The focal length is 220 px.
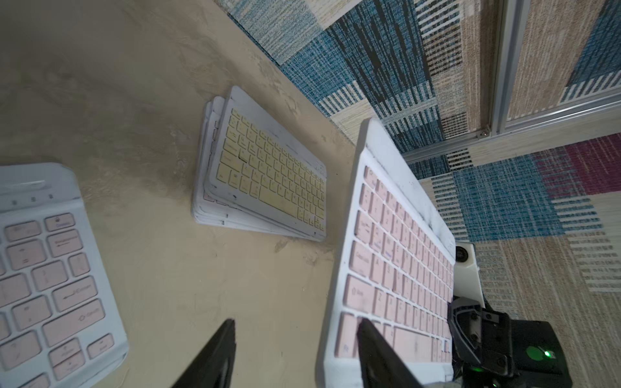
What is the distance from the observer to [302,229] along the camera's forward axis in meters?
0.365

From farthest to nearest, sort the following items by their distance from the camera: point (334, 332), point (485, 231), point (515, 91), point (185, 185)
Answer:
point (485, 231) > point (515, 91) > point (185, 185) > point (334, 332)

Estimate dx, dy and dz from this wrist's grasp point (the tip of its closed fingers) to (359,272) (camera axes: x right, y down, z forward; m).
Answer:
(0.033, -0.006, 0.027)

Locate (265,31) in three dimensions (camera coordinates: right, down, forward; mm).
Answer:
(-67, -278, 410)

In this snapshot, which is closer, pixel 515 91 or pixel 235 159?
pixel 235 159

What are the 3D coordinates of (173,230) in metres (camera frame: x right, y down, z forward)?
(-0.125, 0.039, 0.214)

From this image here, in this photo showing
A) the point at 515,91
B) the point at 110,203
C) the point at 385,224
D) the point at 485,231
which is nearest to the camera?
the point at 385,224

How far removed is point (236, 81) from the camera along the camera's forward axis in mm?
322

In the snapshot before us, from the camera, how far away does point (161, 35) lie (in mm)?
242

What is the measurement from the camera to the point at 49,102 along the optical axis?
0.163m

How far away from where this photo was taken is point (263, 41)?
415 millimetres

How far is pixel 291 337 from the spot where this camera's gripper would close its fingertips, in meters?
0.267

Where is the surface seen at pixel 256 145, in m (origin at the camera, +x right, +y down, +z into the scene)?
(-0.065, -0.059, 0.317)

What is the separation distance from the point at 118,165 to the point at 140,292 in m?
0.105

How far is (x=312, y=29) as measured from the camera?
41.6 cm

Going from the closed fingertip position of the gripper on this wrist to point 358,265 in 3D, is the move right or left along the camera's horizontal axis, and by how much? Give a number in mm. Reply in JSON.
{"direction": "right", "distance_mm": 33}

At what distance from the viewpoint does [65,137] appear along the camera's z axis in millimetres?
166

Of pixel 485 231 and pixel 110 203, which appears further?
pixel 485 231

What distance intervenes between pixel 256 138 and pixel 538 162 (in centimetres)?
76.8

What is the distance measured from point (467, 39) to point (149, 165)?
0.585m

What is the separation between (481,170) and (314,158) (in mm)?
574

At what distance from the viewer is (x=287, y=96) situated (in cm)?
41.8

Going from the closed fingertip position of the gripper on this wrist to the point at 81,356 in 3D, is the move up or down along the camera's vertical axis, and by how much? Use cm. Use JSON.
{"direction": "down", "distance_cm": 5.8}

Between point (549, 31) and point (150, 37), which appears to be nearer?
point (150, 37)

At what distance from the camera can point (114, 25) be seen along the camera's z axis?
0.207m

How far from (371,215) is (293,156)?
26.8cm

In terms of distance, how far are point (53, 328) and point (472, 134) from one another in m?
0.918
